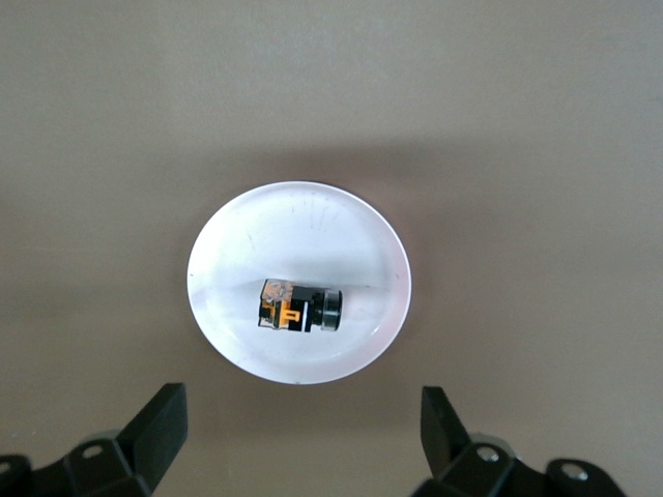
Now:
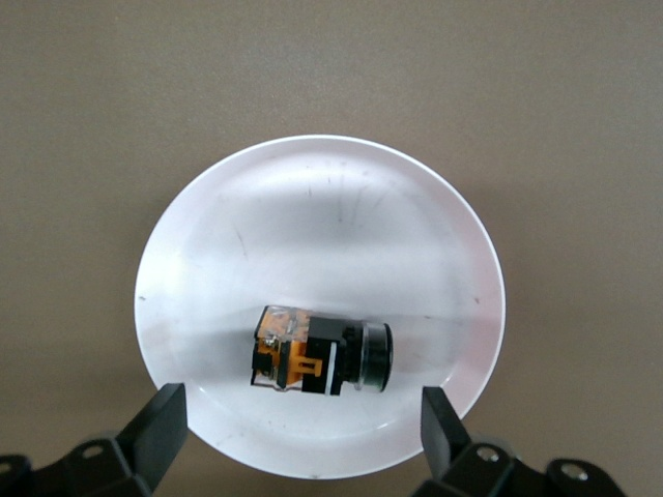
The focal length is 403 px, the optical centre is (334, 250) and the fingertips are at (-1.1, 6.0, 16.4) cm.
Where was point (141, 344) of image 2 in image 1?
[191, 301]
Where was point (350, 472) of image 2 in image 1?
[319, 380]
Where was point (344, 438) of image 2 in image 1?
[314, 359]
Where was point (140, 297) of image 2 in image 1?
[190, 274]
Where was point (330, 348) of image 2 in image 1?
[304, 305]
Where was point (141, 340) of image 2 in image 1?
[191, 299]
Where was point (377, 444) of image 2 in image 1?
[335, 363]
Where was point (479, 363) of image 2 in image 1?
[396, 316]
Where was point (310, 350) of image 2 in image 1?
[292, 306]
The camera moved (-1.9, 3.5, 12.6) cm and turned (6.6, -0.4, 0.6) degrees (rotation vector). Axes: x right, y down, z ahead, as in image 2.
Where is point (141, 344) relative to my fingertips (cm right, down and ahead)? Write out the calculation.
Same point in image 1: (191, 301)
Lens distortion: small
Without the rotation = (191, 301) rotated by (-6.6, 0.4, -0.6) degrees = (192, 350)
Parallax in x = 192 − 141 = 51 px
Pixels from centre = 192 − 334 = -142 px
Depth = (focal length × move right − pixels from centre × move ahead) ÷ parallax = (403 × (-1.9) − (-142) × 12.6) ÷ 51 = (-765.7 − (-1789.2)) ÷ 51 = 1023.5 ÷ 51 = 20.1 cm
Right of the camera = (x − centre x) × depth ÷ focal length = (141 − 334) × 20.1 ÷ 403 = -9.6 cm
Down from the camera = (y − centre y) × depth ÷ focal length = (344 − 250) × 20.1 ÷ 403 = 4.7 cm
From the fingertips = (right, down, depth) − fingertips = (-9.6, 4.7, 20.1) − (-1.1, 6.0, 16.4) = (-8.5, -1.3, 3.7) cm
Between the fingers? no
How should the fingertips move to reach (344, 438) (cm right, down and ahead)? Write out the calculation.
Same point in image 1: (314, 359)
Lens distortion: small
Without the rotation = (314, 359) rotated by (-6.6, 0.4, -0.6) degrees = (318, 411)
Parallax in y = 411 − 438 = -27 px
Pixels from centre = 411 − 250 = 161 px
Depth = (focal length × move down − pixels from centre × move ahead) ÷ parallax = (403 × 3.5 − 161 × 12.6) ÷ (-27) = (1410.5 − 2028.6) ÷ (-27) = -618.1 ÷ (-27) = 22.9 cm
Right of the camera = (x − centre x) × depth ÷ focal length = (344 − 334) × 22.9 ÷ 403 = 0.6 cm
Down from the camera = (y − centre y) × depth ÷ focal length = (438 − 250) × 22.9 ÷ 403 = 10.7 cm
From the fingertips = (right, down, depth) − fingertips = (0.6, 10.7, 22.9) − (-1.1, 6.0, 16.4) = (1.7, 4.7, 6.5) cm
Between the fingers? no
